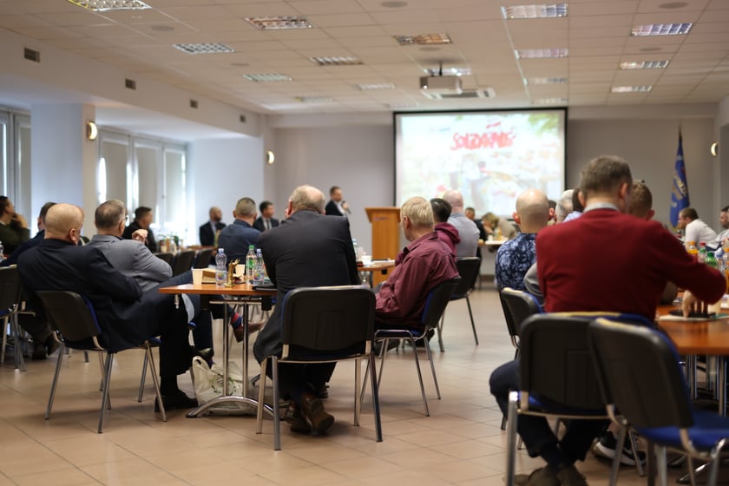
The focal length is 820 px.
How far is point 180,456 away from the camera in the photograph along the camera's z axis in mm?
4148

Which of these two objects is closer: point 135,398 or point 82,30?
point 135,398

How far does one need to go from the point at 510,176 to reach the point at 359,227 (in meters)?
3.57

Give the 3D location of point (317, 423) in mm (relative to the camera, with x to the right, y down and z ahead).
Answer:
(-258, 982, 4480)

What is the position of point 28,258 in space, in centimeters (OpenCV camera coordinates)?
(-190, 9, 465)

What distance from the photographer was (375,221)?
10.6 metres

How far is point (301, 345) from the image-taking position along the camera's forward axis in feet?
13.8

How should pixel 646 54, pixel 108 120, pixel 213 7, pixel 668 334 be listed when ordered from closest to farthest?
1. pixel 668 334
2. pixel 213 7
3. pixel 646 54
4. pixel 108 120

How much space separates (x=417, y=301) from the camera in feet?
16.5

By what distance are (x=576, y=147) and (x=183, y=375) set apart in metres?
12.5

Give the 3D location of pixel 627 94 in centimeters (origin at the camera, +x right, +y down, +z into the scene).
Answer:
(460, -261, 1441)

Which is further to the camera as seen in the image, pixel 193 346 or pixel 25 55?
pixel 25 55

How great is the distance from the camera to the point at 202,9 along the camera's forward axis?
27.2 feet

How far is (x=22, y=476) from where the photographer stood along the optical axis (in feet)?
12.6

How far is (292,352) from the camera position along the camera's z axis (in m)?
4.25

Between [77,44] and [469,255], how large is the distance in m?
5.43

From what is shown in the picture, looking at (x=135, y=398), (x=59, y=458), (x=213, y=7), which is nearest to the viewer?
(x=59, y=458)

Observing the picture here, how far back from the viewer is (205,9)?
27.1ft

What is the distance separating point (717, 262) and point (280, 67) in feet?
26.1

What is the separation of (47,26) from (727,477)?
804 centimetres

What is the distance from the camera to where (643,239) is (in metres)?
2.75

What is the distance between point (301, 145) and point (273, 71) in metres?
6.42
